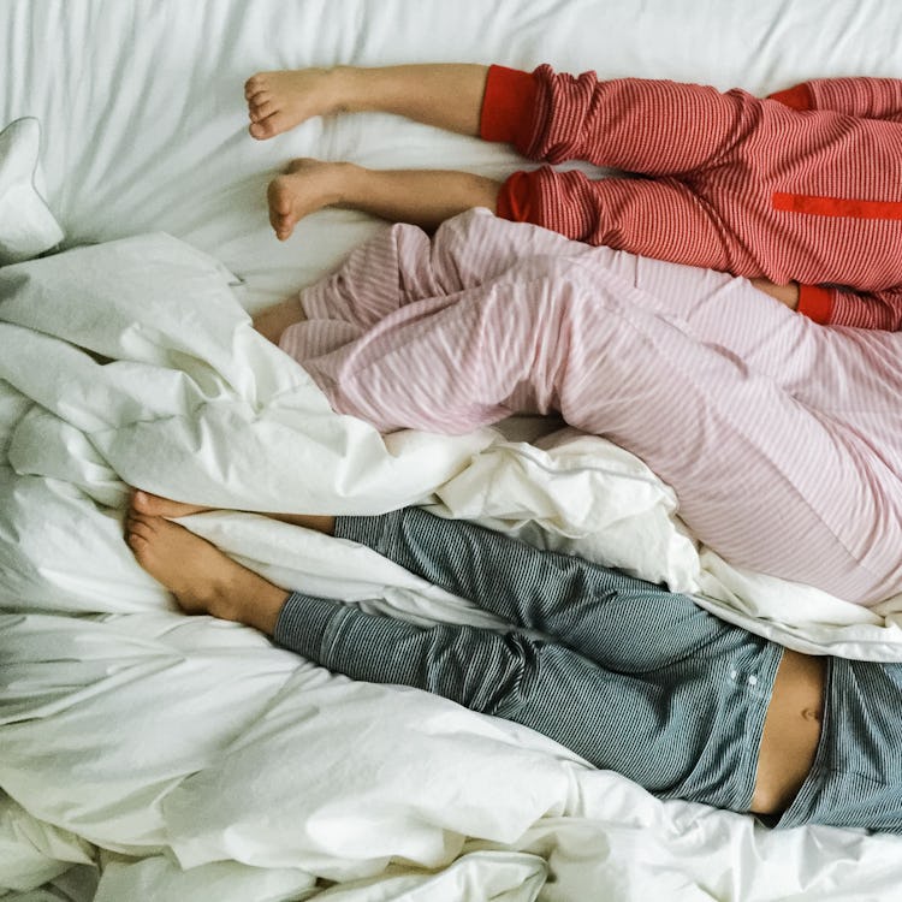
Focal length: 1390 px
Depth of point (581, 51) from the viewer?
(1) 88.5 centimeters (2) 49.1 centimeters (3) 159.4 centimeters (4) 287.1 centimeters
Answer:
(3) 159.4 centimeters
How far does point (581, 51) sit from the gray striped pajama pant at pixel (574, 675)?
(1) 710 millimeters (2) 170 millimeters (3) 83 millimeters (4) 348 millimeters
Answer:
(1) 710 millimeters
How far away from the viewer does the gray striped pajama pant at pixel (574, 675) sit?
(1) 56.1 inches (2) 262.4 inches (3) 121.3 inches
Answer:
(1) 56.1 inches
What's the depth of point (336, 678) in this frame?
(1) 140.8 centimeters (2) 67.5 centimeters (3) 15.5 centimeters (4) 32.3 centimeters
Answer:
(1) 140.8 centimeters
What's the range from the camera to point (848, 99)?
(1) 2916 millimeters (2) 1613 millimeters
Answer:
(2) 1613 millimeters
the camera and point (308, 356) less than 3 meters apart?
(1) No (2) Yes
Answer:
(2) Yes
